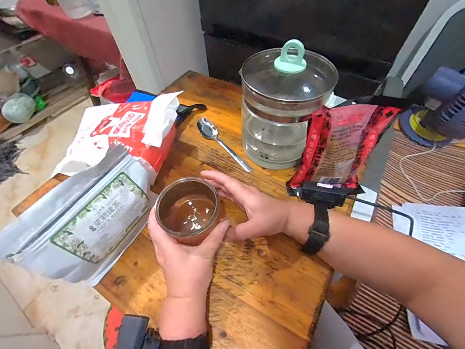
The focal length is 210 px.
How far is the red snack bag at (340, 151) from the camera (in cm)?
35.8
